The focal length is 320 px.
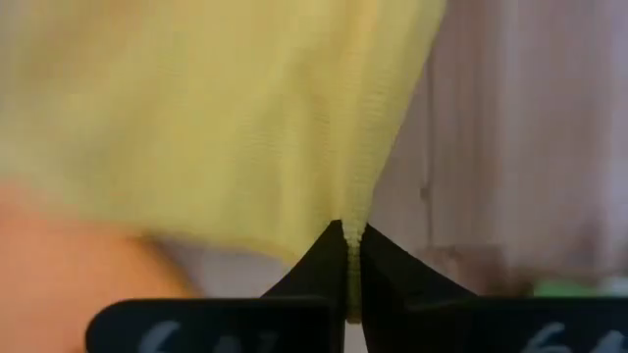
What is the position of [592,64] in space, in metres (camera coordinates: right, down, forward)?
(0.121, -0.051, 0.138)

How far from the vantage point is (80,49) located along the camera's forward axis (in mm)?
134

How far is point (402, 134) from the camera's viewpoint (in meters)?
0.139

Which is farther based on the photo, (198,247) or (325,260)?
(198,247)

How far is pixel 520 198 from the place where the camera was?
141 mm

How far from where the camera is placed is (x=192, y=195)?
0.138 m

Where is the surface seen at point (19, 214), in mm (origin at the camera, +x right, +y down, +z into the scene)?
(-129, 15, 136)

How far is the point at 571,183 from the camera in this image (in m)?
0.140

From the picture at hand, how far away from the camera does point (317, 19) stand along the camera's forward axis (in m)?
0.132

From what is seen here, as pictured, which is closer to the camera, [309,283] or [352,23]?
[309,283]

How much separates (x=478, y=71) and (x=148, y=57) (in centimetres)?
14.3

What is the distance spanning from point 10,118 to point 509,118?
21.6 cm

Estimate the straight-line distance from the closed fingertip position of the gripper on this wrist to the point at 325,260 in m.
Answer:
0.036

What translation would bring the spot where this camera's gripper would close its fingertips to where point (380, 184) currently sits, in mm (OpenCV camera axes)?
(18, -17, 31)

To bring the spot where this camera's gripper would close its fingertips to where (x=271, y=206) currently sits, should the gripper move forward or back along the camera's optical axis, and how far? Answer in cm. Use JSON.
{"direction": "forward", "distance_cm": 2.8}

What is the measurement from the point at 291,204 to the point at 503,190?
94 mm

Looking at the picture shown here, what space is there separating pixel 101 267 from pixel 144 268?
0.063 feet

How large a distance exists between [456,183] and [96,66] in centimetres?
16.4

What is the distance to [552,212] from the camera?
0.462 ft

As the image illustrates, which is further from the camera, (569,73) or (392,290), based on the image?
(569,73)

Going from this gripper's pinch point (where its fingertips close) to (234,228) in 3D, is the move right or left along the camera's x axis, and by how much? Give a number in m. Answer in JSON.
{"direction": "left", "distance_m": 0.046}

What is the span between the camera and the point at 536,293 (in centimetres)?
13.6

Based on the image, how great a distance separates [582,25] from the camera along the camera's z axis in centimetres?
13.7

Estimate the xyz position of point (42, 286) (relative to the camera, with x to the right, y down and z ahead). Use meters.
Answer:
(-0.120, 0.047, 0.138)

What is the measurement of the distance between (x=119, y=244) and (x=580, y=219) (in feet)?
0.673
